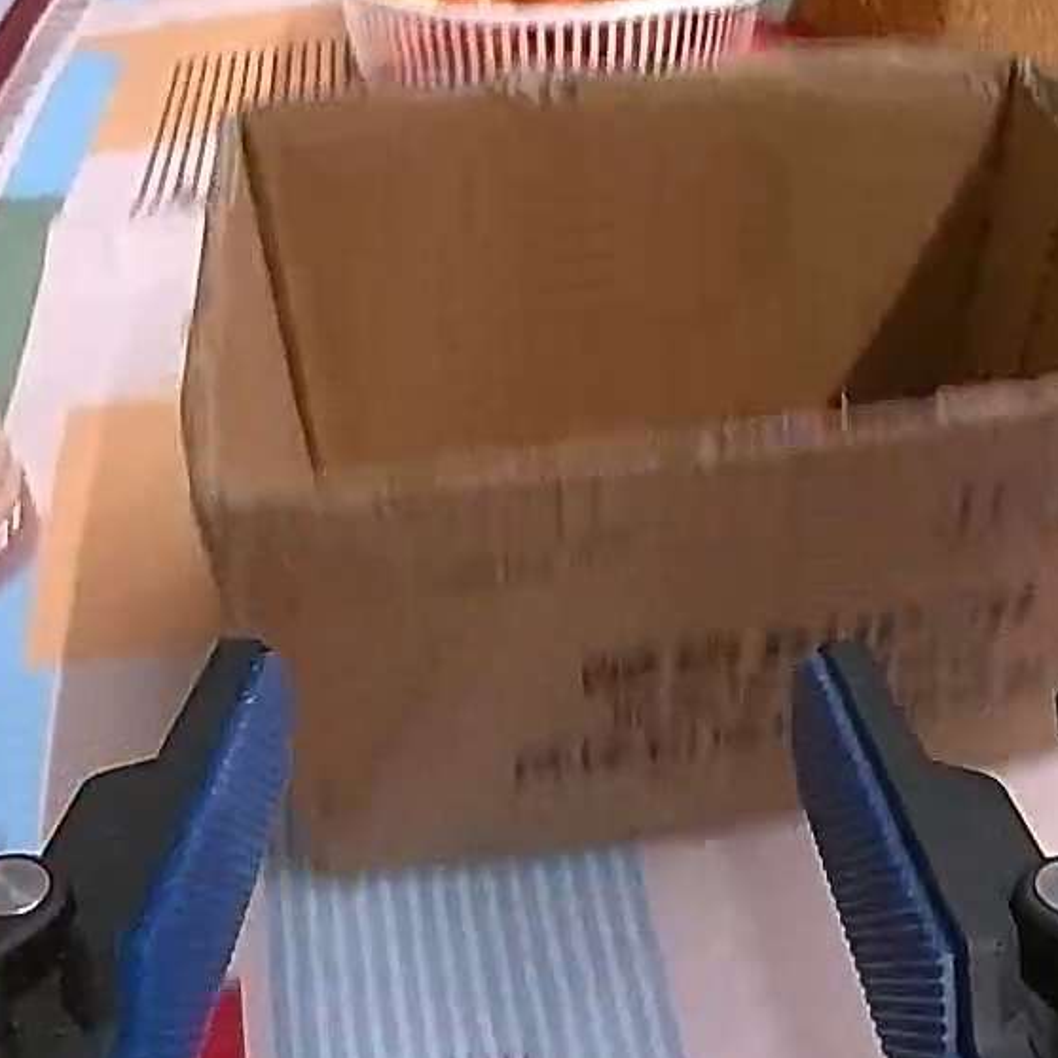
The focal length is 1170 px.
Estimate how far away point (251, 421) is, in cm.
25.4
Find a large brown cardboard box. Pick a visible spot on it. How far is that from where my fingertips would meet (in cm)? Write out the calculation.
Where the fingertips would meet: pixel (539, 674), depth ≈ 13.1 cm
Large brown cardboard box: pixel (579, 402), depth ≈ 37.6 cm
Ahead = object depth − fingertip depth = 37.6 − 13.1 = 24.5 cm
Right of the fingertips ≈ 1.2 cm
Down from the fingertips ≈ -2.4 cm
Total distance = √(ahead² + right² + down²) = √(24.5² + 1.2² + (-2.4)²) = 24.6 cm
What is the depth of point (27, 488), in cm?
38.7
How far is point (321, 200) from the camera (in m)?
0.316
